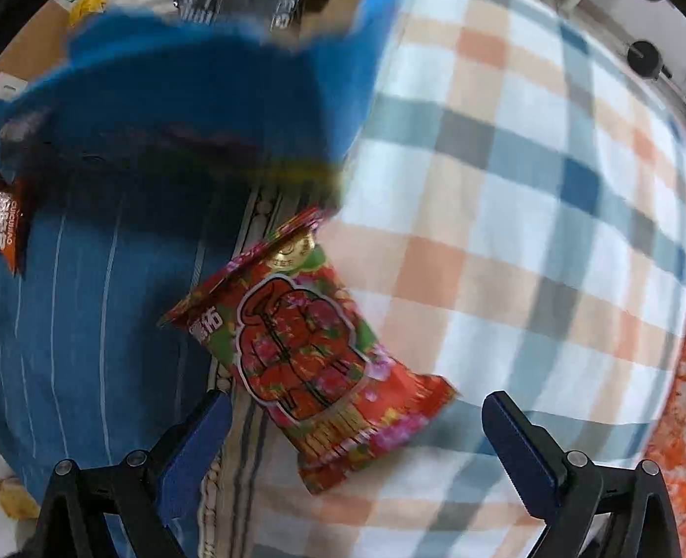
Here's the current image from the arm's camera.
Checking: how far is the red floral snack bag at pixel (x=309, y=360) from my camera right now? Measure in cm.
11.1

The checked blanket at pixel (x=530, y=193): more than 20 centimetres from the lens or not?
Nope

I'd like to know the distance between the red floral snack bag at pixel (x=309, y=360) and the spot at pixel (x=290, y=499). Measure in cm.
9.0

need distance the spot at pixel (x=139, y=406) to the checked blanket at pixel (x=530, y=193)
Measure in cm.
23.2

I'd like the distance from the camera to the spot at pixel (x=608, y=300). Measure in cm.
12.0

